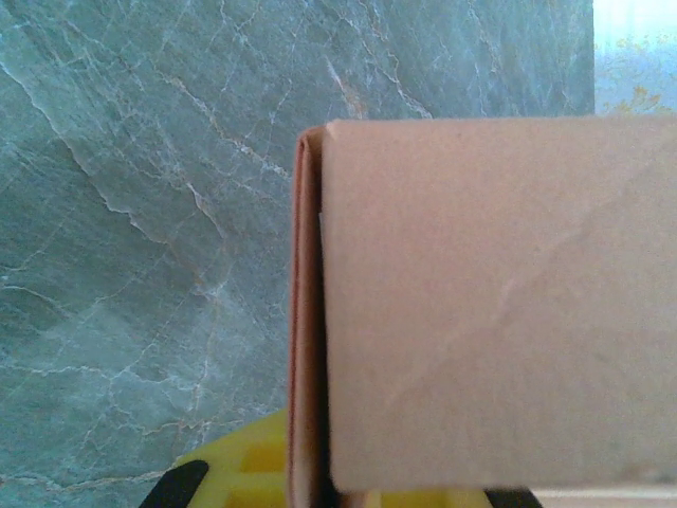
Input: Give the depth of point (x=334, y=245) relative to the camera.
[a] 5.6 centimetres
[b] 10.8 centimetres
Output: a
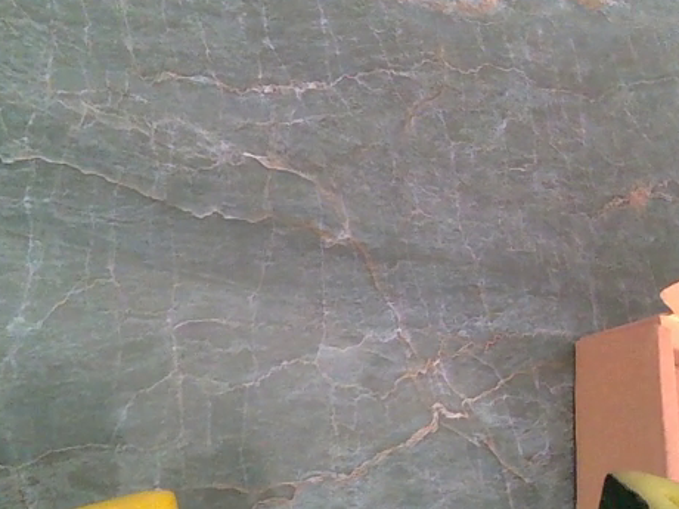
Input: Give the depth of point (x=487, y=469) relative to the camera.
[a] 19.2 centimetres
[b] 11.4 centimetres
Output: a
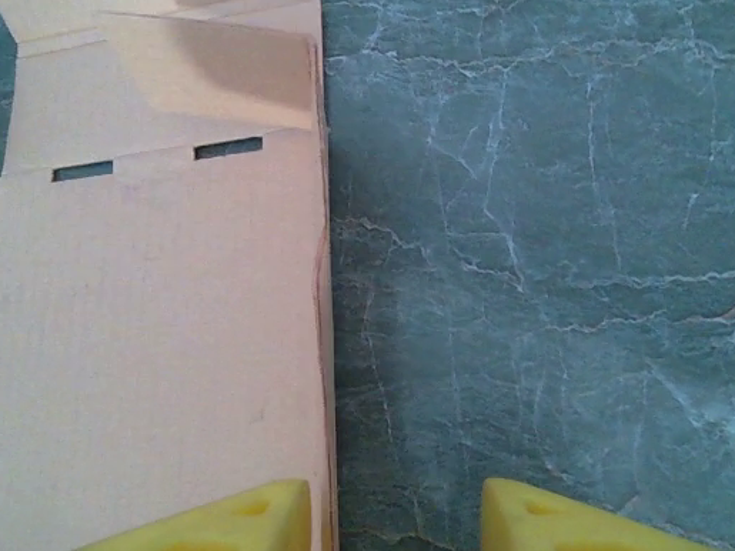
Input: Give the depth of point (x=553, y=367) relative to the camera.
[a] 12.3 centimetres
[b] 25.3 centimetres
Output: a
